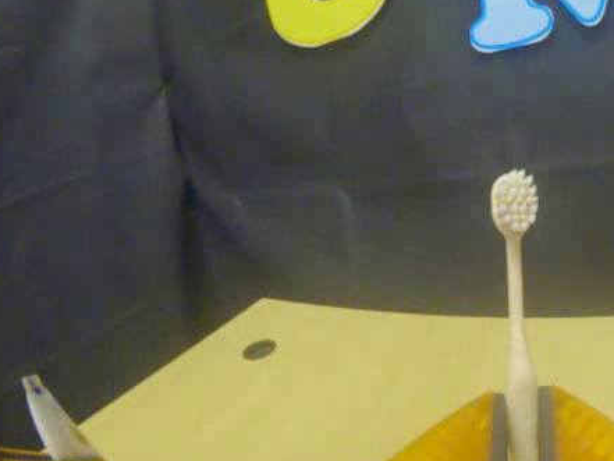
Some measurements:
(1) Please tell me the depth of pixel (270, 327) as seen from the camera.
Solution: 74.1 centimeters
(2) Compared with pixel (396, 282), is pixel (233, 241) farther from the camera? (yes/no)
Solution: yes
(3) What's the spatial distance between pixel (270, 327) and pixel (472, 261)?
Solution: 35.5 centimeters
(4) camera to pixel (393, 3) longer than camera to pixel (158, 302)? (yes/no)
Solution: no
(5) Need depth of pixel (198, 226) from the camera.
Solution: 113.6 centimeters
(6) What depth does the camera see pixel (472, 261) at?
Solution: 63.6 centimeters
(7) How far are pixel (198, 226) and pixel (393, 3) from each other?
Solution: 76.6 centimeters
